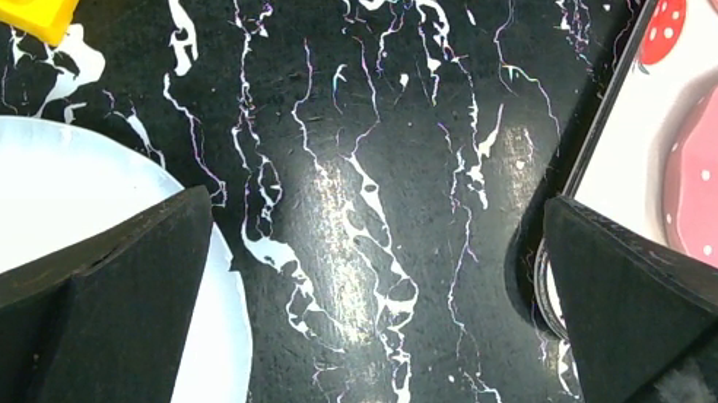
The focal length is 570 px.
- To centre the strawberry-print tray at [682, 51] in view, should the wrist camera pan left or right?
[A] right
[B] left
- A
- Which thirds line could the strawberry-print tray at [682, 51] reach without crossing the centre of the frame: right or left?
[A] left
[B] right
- B
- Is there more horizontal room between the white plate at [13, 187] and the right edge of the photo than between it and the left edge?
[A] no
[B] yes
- B
